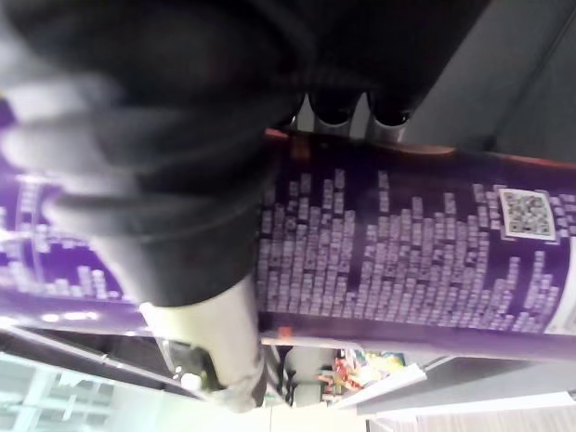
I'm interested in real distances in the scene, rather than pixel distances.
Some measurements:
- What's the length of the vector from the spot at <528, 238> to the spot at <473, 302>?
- 0.023 m
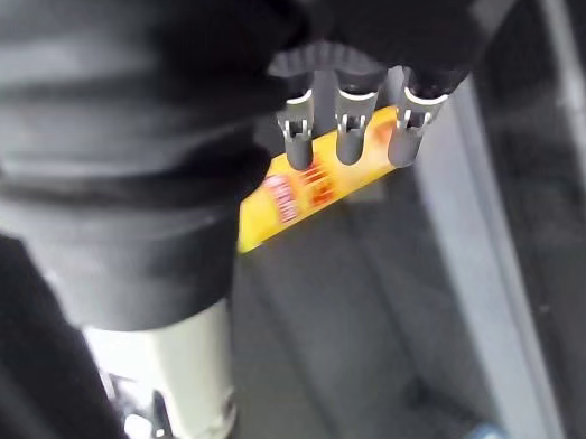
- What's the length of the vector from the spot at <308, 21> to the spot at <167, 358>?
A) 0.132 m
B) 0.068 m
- B)
